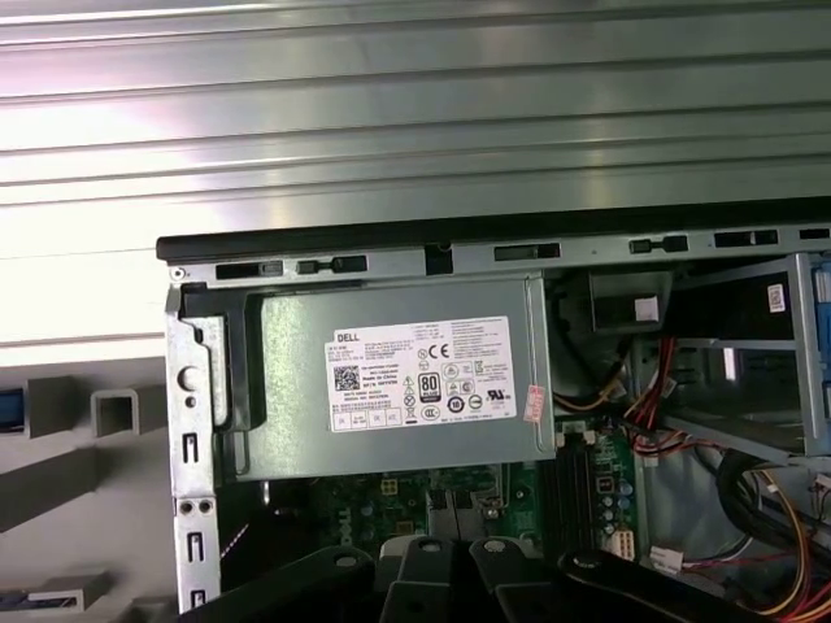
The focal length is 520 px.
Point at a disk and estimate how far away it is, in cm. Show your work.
Pixel: (7, 409)
Edge pixels: (12, 390), (12, 432)
Span in the image = 432 - 390 = 42 px
True span ~ 2.7 cm
Depth = focal length * true span / span in the image = 520 * 2.7 / 42 = 33.4 cm
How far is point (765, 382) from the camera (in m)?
0.36
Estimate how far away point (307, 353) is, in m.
0.21
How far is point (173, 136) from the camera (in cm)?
37.7
